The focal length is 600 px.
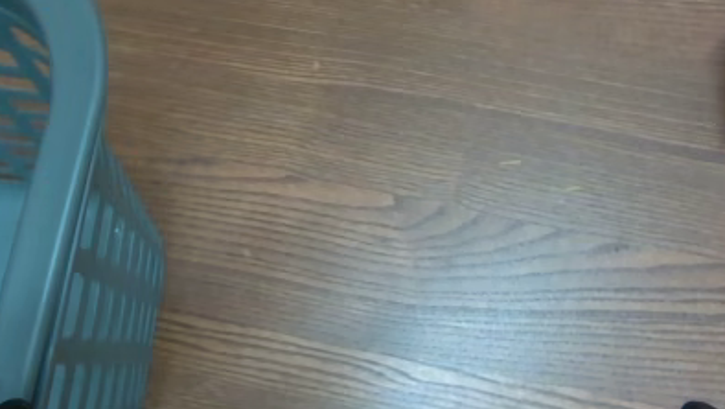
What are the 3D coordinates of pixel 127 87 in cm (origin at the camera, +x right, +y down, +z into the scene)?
(-19.4, -9.6, 49.2)

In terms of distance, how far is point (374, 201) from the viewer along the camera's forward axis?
47.5cm

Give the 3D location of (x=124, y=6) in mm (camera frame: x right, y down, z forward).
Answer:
(-205, -170, 512)

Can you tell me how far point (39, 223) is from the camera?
0.169 m

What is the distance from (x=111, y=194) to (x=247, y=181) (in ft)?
0.674

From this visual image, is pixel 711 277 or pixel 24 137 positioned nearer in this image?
pixel 24 137

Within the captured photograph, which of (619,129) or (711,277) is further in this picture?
(619,129)

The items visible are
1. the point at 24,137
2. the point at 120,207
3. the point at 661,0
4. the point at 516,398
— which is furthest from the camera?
the point at 661,0

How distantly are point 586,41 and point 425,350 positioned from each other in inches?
11.74

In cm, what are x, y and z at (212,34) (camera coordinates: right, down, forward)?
(-12.8, -14.4, 50.8)

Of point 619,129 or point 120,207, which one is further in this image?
point 619,129

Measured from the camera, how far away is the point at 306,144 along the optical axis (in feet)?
1.591

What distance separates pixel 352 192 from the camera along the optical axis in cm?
47.6

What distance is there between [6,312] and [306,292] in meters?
0.299

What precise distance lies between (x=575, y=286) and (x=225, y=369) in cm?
27.3

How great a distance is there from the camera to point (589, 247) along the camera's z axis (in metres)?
0.473

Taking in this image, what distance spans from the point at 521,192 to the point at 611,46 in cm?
15.8

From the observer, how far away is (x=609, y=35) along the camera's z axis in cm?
52.4

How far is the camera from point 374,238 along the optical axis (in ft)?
1.532

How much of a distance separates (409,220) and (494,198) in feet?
0.232

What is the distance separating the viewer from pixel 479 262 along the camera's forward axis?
46.5 cm

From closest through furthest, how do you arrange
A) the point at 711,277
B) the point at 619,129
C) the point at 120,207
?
the point at 120,207 → the point at 711,277 → the point at 619,129

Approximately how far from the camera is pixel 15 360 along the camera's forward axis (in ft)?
0.520
